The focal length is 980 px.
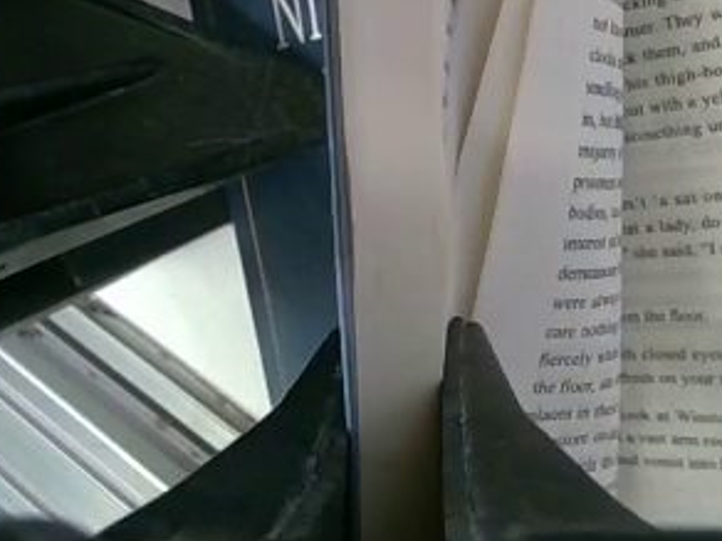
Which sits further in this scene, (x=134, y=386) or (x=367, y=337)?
(x=134, y=386)

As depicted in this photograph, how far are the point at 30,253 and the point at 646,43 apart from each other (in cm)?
11.5

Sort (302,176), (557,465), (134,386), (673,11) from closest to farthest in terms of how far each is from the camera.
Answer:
(557,465)
(673,11)
(302,176)
(134,386)

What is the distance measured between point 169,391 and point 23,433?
2.96 inches

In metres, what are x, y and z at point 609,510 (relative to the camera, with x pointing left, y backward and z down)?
(-0.020, -0.080, 0.020)

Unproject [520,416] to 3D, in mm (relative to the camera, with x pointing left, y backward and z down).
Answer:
(-17, -103, 15)

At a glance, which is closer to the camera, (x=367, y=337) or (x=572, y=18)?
(x=367, y=337)

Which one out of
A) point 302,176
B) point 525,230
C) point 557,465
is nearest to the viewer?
point 557,465

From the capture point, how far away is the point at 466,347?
128mm

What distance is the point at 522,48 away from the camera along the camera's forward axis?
14.0 cm

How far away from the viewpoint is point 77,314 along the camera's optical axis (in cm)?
30.3

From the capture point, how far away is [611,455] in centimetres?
19.5

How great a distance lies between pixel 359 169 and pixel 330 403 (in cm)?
2.7

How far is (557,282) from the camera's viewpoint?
6.13 inches

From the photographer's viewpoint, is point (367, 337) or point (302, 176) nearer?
point (367, 337)

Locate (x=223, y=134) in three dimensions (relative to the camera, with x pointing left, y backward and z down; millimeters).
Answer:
(24, -177, -24)

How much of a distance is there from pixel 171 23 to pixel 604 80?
3.08 inches

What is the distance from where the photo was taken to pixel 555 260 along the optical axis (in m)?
0.154

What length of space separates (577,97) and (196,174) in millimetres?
68

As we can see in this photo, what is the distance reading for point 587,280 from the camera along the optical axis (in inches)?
6.47

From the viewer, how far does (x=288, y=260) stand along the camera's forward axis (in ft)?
0.732

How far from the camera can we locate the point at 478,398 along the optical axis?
0.357 feet
